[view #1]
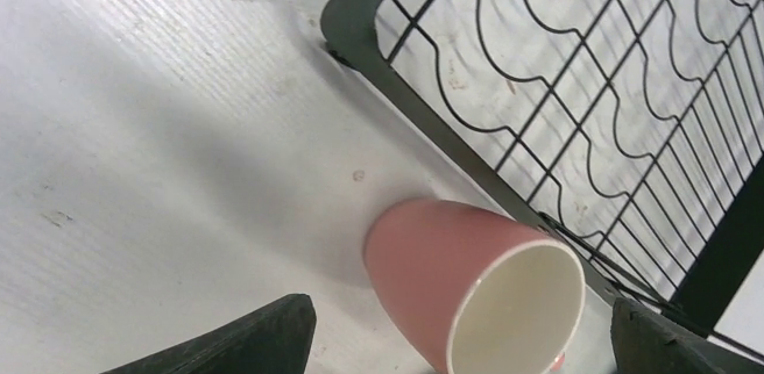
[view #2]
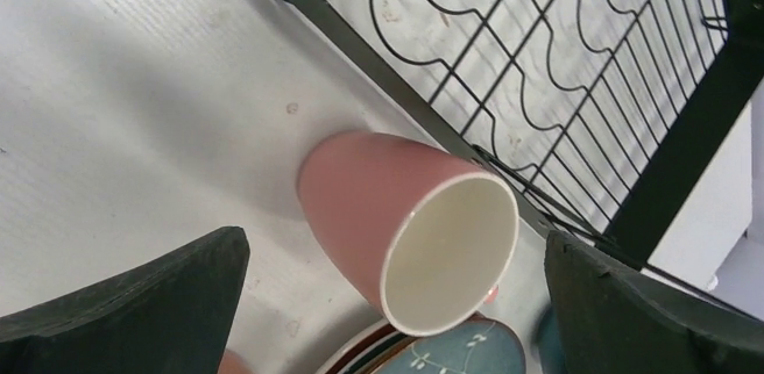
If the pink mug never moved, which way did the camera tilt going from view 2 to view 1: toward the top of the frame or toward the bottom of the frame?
Toward the top of the frame.

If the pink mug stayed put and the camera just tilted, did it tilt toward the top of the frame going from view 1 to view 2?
No.

